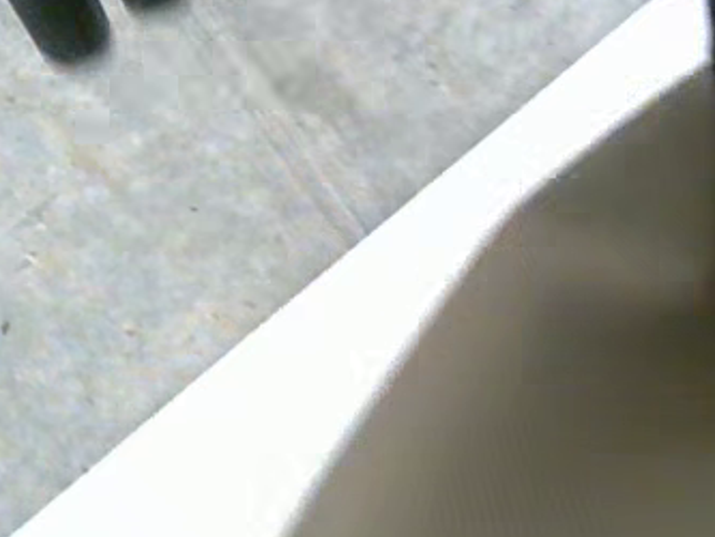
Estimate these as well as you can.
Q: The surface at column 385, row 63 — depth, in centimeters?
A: 57.2 centimeters.
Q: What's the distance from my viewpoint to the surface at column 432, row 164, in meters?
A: 0.592 meters.
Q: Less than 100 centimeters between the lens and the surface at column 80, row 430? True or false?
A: True.
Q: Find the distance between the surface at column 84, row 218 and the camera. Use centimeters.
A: 51.0 centimeters.
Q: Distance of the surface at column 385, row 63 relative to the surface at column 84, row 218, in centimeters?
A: 22.2 centimeters.
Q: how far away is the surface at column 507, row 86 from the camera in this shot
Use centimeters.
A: 60.8 centimeters.
